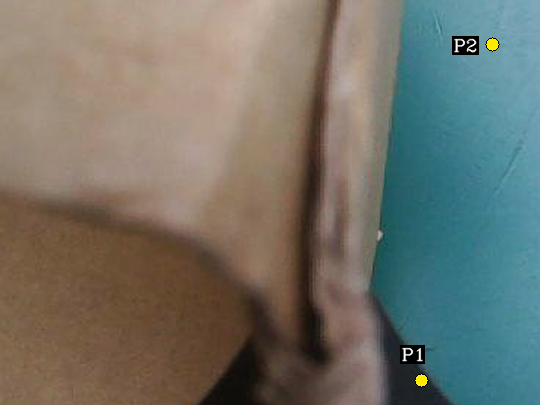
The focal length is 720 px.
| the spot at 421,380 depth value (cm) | 9 |
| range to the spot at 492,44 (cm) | 25 |
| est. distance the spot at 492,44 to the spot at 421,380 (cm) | 19 |
